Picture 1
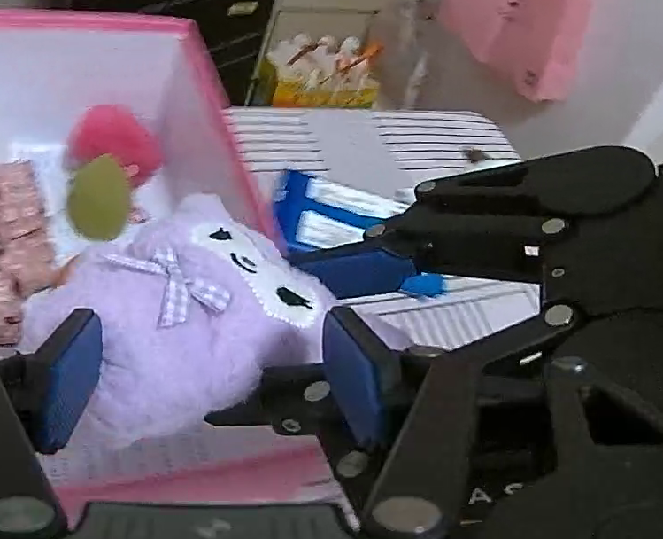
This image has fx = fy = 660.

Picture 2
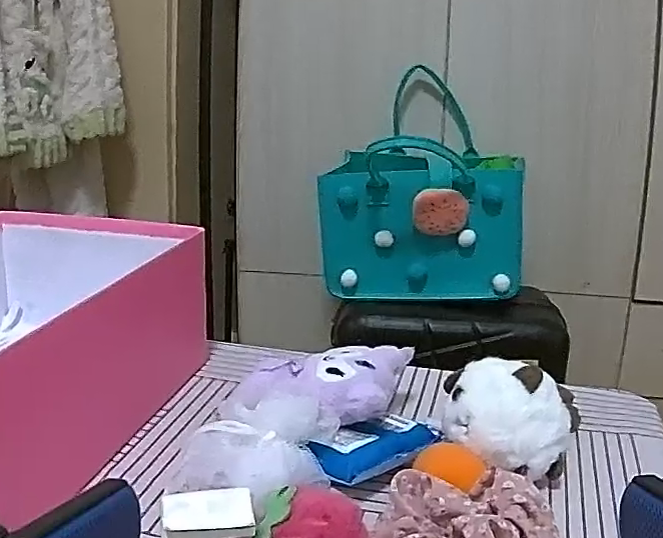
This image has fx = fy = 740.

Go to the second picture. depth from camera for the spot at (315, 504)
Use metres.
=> 0.338 metres
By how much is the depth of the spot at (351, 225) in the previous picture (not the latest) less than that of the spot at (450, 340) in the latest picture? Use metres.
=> 0.592 metres
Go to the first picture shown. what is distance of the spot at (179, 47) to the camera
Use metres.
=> 0.393 metres
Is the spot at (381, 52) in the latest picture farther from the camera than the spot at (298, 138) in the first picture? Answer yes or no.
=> yes
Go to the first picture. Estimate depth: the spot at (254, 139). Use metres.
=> 0.508 metres
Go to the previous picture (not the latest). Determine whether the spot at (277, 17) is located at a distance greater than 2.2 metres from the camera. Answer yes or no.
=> no
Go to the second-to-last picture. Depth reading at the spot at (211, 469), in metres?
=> 0.226 metres
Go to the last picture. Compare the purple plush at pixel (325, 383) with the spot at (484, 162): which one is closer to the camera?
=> the purple plush at pixel (325, 383)
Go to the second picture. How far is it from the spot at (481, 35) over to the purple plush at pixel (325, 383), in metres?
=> 0.867 metres
